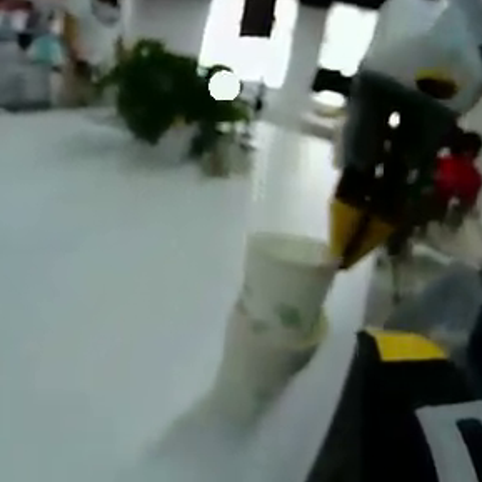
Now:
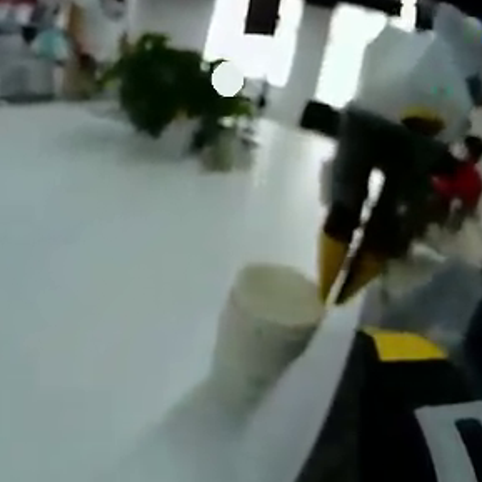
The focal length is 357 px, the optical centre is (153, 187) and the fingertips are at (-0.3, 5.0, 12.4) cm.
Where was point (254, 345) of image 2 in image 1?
[259, 358]
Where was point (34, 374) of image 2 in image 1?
[36, 386]
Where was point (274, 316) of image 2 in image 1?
[279, 323]
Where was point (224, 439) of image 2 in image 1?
[228, 449]
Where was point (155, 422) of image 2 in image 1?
[159, 432]
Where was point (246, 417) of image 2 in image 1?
[250, 428]
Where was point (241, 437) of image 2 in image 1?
[245, 447]
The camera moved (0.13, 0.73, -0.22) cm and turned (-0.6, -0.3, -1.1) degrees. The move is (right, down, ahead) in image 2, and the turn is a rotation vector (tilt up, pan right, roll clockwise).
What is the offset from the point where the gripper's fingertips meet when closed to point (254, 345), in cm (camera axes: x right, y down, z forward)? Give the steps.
In image 1: (259, 358)
Lens distortion: too large to triangulate
Depth ≈ 21.8 cm
Right of the camera ≈ 6.9 cm
Down from the camera ≈ 10.7 cm
Offset = (right, down, depth) - fingertips = (6.9, 10.7, 21.8) - (-0.3, 5.0, 12.4) = (7.2, 5.7, 9.4) cm
Is that point where the fingertips would close? no
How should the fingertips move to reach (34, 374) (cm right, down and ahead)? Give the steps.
In image 1: (36, 386)
Lens distortion: too large to triangulate
Depth ≈ 25.6 cm
Right of the camera ≈ -10.0 cm
Down from the camera ≈ 15.6 cm
Offset = (right, down, depth) - fingertips = (-10.0, 15.6, 25.6) - (-0.3, 5.0, 12.4) = (-9.7, 10.6, 13.2) cm
Is that point where the fingertips would close? no
